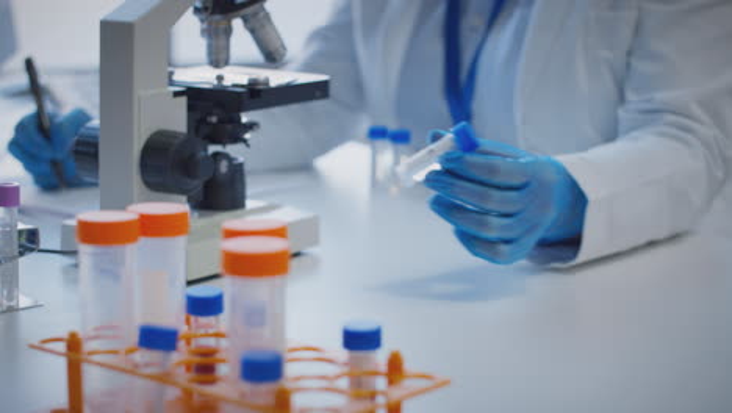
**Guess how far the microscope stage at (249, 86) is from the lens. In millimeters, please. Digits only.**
1091

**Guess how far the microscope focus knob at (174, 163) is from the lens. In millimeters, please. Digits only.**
1020

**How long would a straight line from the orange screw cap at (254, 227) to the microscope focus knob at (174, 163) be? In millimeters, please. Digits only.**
221

